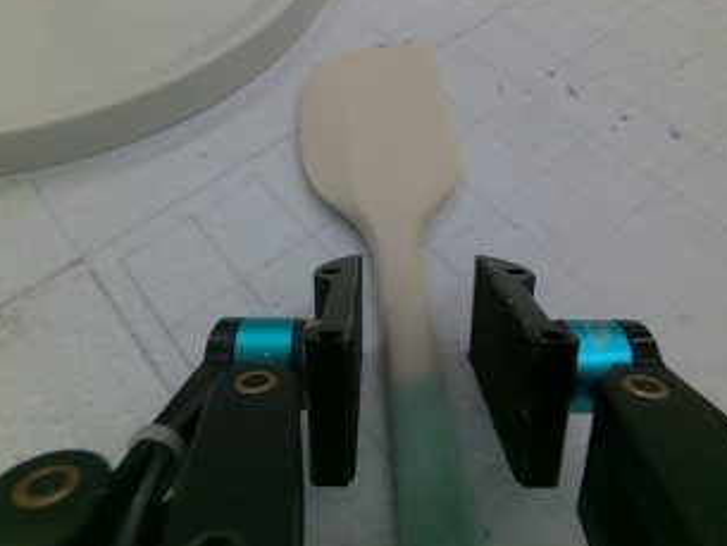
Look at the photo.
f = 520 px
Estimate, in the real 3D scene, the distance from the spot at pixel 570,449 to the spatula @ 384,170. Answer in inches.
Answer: I'd say 3.2 in.
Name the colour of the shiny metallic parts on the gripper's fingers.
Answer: They are bright blue.
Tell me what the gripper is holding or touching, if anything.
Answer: The gripper is open around a spatula's handle but doesn't appear to be holding or touching anything.
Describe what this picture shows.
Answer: A black robot gripper with its jaws open is positioned around a cream and green spatula lying on a white surface with faint lines, with part of a pale round object at the top left.
